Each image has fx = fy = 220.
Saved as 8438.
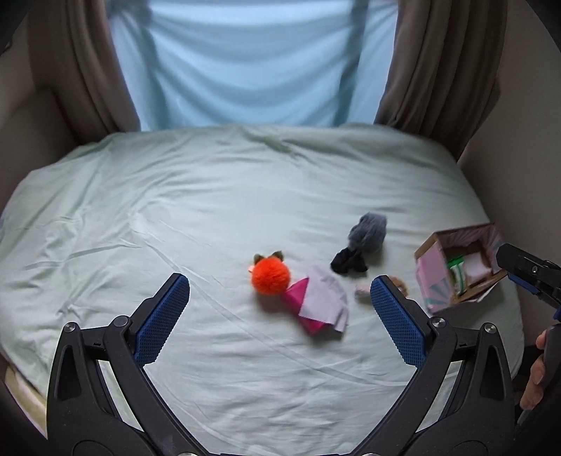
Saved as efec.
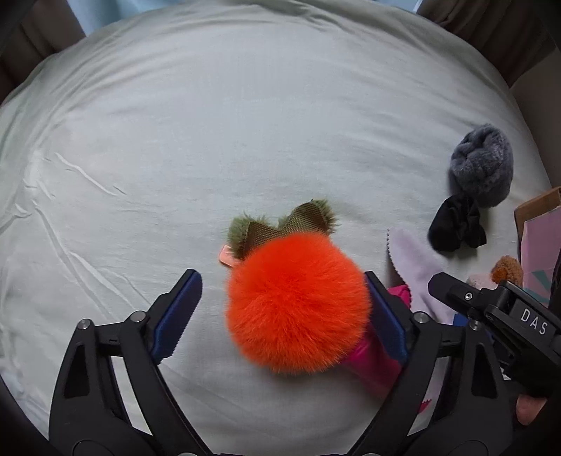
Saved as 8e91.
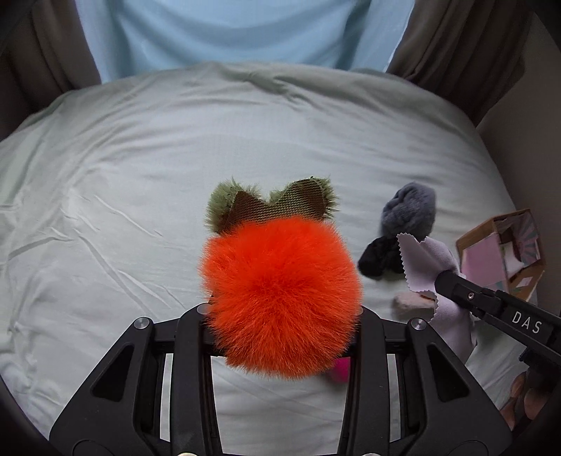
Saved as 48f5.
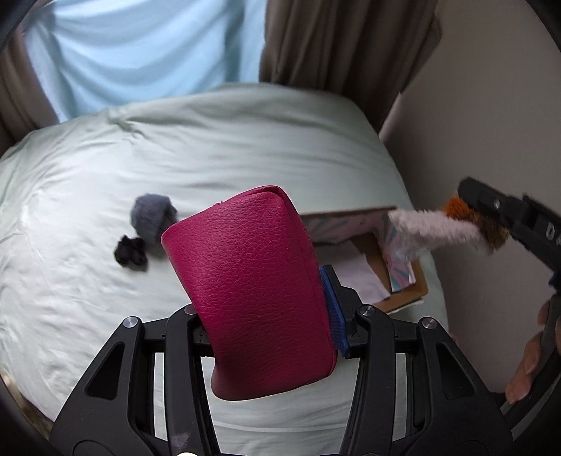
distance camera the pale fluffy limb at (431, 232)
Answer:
About 3.7 inches.
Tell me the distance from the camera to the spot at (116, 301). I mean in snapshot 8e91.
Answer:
It's roughly 8.3 inches from the lens.
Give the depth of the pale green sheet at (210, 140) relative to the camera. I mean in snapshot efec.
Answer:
The depth is 6.5 inches.
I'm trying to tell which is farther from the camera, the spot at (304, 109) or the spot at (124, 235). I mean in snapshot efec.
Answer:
I think the spot at (304, 109).
